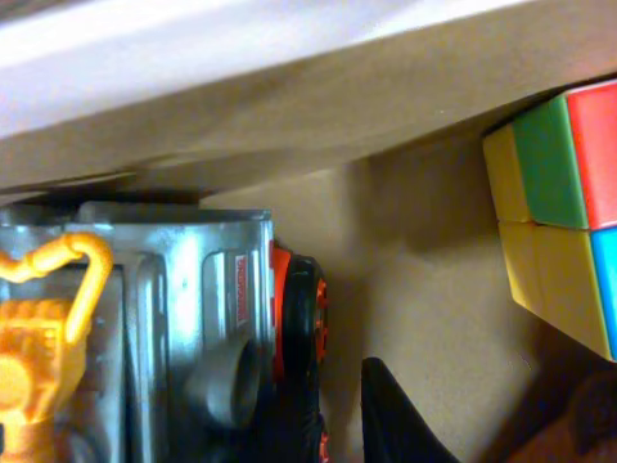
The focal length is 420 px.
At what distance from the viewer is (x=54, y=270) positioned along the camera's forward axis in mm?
63

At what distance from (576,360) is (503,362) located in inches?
0.84

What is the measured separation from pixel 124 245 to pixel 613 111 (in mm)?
83

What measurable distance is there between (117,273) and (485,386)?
108mm

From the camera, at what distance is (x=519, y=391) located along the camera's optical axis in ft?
0.393

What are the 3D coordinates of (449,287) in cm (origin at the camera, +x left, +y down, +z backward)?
(-4.2, 1.7, -12.1)

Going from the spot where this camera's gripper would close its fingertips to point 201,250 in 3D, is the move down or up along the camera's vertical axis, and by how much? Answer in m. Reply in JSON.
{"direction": "up", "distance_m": 0.031}

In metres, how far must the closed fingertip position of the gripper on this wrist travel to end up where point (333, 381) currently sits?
0.034

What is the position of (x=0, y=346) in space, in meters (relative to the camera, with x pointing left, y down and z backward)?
(0.039, 0.015, -0.056)

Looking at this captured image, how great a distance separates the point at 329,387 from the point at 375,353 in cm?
1.8

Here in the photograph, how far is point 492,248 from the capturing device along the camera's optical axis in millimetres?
119

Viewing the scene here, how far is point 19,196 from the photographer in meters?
0.065

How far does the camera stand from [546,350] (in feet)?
0.387

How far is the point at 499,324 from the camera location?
12.0 centimetres

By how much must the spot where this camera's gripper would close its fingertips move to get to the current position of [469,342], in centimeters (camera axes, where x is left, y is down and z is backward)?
(-4.1, 0.0, -2.6)

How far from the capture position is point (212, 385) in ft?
0.222

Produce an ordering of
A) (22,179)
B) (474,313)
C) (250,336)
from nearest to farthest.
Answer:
(22,179), (250,336), (474,313)

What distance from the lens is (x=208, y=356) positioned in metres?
0.070

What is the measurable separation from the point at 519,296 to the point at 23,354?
4.25 inches

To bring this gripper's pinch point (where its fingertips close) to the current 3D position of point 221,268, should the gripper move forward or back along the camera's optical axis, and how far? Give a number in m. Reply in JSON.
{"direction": "back", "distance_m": 0.021}

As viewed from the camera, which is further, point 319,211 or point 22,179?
point 319,211

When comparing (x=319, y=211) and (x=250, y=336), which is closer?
(x=250, y=336)

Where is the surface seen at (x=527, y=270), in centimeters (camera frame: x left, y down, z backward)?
(-5.5, 1.0, -10.0)

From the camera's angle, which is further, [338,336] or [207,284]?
[338,336]

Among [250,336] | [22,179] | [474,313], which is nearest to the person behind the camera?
[22,179]

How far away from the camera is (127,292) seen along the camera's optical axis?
0.065 metres
